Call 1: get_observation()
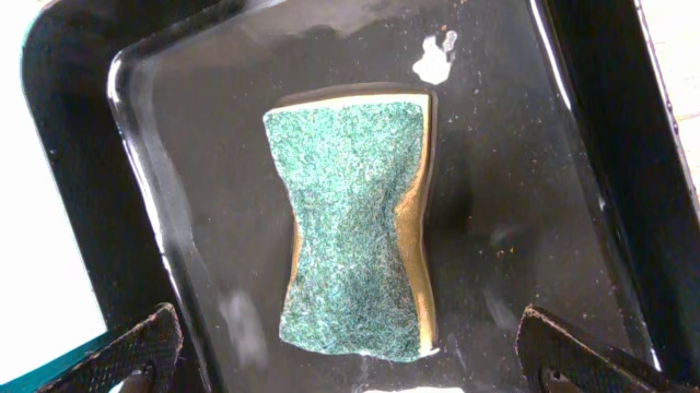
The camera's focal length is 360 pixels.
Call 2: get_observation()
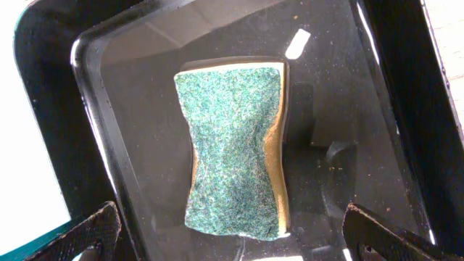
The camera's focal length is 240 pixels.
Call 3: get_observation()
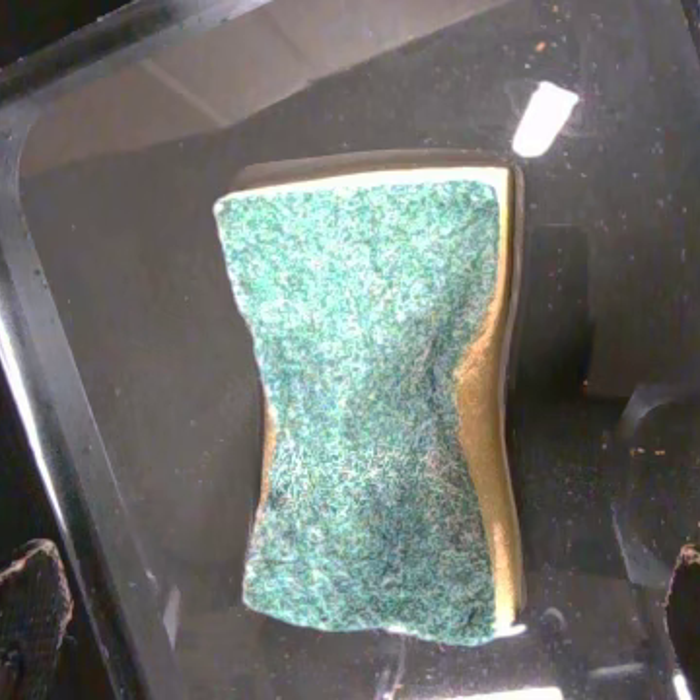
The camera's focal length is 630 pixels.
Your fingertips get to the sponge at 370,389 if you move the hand 0.1 centimetres right, 1.4 centimetres up and 3.4 centimetres forward.
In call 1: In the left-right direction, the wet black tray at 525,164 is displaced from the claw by 6.5 centimetres right.
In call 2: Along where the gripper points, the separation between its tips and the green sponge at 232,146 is 3.4 centimetres.
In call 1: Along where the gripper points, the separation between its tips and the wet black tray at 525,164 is 5.1 centimetres.
